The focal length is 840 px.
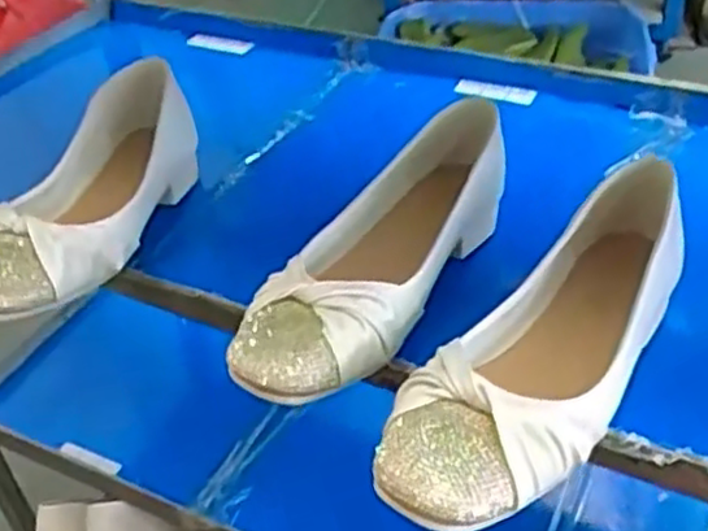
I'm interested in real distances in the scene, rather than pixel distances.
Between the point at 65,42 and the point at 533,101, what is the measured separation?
47.0cm

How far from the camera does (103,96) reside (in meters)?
0.600

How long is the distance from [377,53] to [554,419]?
0.484 meters

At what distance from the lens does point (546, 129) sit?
2.243ft

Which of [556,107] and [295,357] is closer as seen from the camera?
[295,357]

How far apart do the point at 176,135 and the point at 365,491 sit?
38.1cm

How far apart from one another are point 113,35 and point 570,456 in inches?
27.45

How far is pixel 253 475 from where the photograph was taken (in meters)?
0.784

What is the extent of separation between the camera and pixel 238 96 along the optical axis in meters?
0.871

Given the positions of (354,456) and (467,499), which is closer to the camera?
(467,499)

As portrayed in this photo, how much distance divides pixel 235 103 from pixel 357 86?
0.181m

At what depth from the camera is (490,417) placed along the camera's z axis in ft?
1.216

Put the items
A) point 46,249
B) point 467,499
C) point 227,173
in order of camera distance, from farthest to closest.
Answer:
point 227,173, point 46,249, point 467,499

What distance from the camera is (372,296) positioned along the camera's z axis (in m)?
0.432

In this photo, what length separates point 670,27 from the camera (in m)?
1.944

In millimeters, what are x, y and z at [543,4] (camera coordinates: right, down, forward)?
(470, -646, 2072)

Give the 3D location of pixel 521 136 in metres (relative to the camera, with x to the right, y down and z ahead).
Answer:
(0.134, -0.103, 0.669)

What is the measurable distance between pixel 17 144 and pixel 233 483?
0.394 metres

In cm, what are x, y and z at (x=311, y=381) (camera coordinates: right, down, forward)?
(-2.1, 5.6, 41.2)

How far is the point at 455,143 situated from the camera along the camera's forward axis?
21.73 inches

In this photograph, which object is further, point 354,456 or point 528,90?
point 354,456

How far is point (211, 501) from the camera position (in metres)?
0.767

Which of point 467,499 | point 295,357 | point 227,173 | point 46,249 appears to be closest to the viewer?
point 467,499
